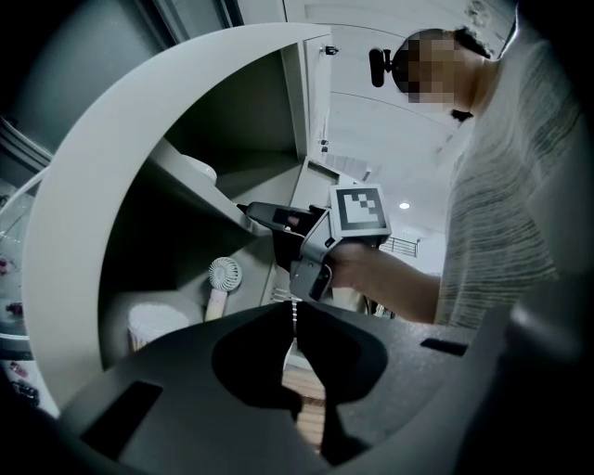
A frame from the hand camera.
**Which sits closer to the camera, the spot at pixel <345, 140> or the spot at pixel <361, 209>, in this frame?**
the spot at pixel <361, 209>

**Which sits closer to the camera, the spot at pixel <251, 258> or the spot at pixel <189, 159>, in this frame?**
the spot at pixel <189, 159>

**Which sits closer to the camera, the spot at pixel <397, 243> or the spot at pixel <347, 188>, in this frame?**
the spot at pixel <347, 188>

